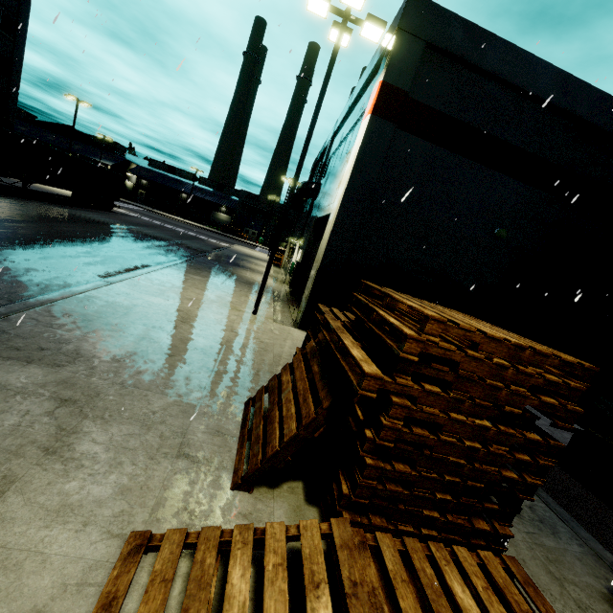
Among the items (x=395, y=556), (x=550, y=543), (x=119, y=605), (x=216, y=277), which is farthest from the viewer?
(x=216, y=277)

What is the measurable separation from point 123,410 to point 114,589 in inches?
92.6

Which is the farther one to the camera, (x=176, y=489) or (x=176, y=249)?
(x=176, y=249)

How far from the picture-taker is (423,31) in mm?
9328

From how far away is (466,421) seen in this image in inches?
116

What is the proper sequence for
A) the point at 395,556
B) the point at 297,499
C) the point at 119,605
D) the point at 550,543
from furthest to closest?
the point at 550,543
the point at 297,499
the point at 395,556
the point at 119,605

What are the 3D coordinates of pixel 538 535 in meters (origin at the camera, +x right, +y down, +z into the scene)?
(3.45, 3.41, 4.55)

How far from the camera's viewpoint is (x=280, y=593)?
2.27 meters

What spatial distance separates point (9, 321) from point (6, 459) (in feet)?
11.6

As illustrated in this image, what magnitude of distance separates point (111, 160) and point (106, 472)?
2981 inches

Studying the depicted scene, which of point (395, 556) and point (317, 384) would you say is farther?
point (317, 384)

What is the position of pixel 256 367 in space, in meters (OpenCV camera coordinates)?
(-1.13, 1.37, 6.92)

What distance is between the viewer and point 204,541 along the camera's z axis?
2.62m

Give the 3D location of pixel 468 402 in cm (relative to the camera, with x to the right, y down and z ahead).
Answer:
(156, 92, 294)

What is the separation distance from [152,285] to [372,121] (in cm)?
899

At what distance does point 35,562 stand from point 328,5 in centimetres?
1299

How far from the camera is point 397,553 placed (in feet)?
9.32

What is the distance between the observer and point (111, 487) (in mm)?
3117

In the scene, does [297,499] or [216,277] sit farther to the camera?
[216,277]

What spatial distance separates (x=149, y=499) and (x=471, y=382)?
340cm

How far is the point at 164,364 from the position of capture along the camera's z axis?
18.8 ft

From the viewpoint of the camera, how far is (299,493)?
3.83 m

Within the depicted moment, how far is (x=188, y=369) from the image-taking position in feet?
19.2
